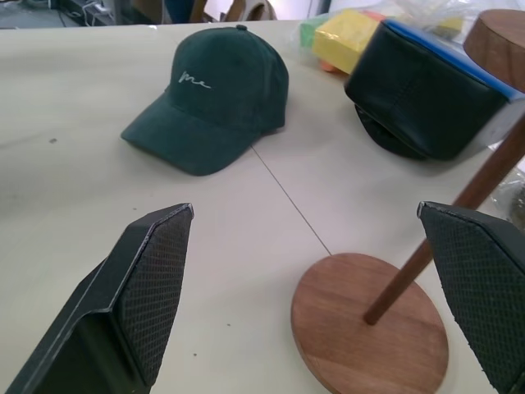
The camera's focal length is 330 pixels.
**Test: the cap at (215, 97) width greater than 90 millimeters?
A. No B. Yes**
B

